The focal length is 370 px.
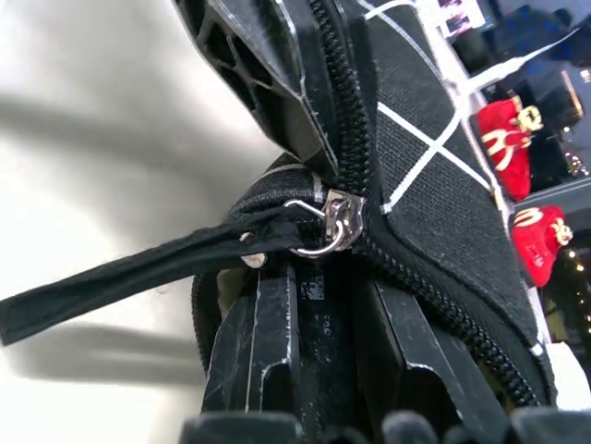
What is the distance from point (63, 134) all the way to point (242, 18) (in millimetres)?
89

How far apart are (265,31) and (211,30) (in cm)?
1.2

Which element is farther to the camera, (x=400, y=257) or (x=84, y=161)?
(x=84, y=161)

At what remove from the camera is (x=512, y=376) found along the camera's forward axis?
7.3 centimetres

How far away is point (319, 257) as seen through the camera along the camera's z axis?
8.0cm

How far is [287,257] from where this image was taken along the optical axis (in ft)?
0.257

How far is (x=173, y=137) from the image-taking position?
0.157 meters

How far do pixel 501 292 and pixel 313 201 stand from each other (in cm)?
4.8

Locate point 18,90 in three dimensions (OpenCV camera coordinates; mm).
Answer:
(-89, -43, 117)

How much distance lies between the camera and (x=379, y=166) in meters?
0.083

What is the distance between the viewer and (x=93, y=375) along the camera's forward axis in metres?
0.099

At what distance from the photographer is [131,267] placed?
6.8cm

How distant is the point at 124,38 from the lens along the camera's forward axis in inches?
6.17

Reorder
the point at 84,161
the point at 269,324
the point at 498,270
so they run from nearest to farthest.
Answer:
the point at 269,324 < the point at 498,270 < the point at 84,161

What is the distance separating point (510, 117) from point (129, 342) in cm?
64.0

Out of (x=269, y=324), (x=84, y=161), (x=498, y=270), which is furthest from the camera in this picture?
(x=84, y=161)

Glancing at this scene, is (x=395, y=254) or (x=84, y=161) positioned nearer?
(x=395, y=254)

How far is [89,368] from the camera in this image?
9.9 centimetres

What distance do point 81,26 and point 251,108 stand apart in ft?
0.361

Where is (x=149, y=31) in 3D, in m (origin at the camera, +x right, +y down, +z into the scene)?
(-0.067, -0.089, 0.168)

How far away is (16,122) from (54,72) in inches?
1.07

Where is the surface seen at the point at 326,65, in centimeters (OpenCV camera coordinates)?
(0.7, -3.2, 7.4)
